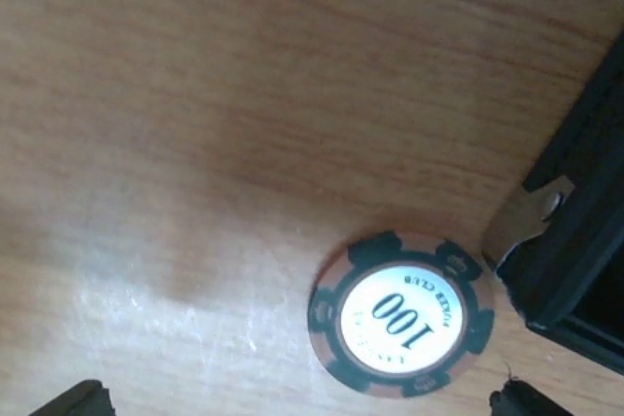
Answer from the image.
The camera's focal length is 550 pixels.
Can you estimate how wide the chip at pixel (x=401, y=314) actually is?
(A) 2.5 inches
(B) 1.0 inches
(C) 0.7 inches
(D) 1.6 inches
D
